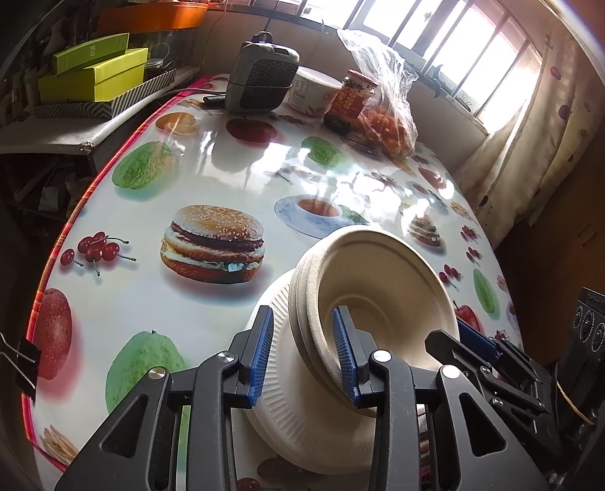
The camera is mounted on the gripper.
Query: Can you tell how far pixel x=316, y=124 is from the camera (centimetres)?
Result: About 41.9 centimetres.
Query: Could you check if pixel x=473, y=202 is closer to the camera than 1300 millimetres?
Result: Yes.
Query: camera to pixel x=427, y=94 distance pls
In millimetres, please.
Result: About 532 millimetres.
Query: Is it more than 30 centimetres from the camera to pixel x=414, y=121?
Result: Yes.
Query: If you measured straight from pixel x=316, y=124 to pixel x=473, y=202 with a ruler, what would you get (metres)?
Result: About 0.691 metres.
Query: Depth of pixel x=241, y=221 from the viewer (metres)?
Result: About 0.220 metres.
